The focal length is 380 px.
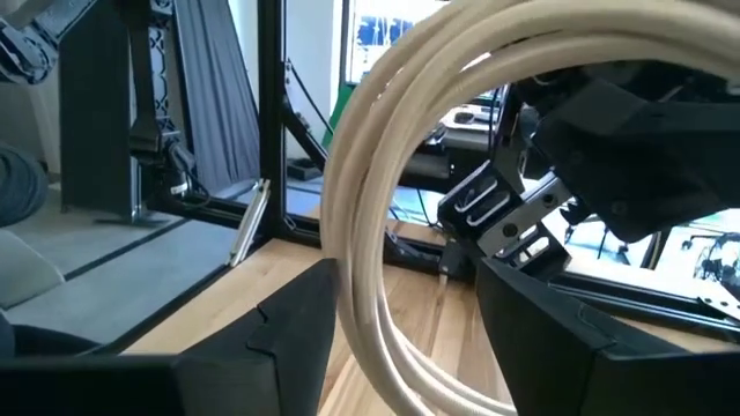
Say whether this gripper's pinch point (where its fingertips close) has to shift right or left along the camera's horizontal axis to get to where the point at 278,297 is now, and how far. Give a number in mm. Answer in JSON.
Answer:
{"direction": "left", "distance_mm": 31}

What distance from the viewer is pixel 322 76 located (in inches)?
134.65

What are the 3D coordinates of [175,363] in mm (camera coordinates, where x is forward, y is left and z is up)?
(35, 19, -15)

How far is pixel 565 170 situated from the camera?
140 millimetres

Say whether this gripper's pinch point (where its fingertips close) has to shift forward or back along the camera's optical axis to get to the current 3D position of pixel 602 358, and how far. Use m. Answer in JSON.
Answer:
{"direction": "back", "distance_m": 0.053}

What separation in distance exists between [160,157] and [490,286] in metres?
0.736

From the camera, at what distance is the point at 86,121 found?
230.2cm

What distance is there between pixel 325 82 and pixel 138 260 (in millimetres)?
2165

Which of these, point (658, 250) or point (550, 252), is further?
point (658, 250)

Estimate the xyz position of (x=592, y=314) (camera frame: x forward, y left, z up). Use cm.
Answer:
(7.0, -4.1, -2.0)

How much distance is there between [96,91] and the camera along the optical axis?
222.8 cm

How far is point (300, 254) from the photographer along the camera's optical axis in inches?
24.58

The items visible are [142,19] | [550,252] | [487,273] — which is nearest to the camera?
[487,273]

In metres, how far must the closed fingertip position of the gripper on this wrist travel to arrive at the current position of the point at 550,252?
0.089

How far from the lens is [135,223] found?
250.1 cm

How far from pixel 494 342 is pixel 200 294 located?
19.70 inches

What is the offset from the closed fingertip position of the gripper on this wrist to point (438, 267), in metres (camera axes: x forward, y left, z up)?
(0.485, -0.087, -0.076)

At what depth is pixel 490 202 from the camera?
16.6cm

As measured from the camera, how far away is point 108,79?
7.210 ft

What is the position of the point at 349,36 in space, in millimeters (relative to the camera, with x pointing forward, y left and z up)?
(3456, 256, 1591)

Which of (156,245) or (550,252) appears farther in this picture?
(156,245)

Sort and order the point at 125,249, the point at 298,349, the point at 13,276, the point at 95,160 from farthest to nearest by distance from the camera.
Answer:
the point at 95,160 > the point at 125,249 > the point at 13,276 > the point at 298,349

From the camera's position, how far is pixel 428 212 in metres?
0.911

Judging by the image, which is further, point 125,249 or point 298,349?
point 125,249

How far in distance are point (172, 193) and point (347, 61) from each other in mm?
3088

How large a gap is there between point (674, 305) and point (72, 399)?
2.377ft

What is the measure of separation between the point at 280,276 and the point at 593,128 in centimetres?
50.4
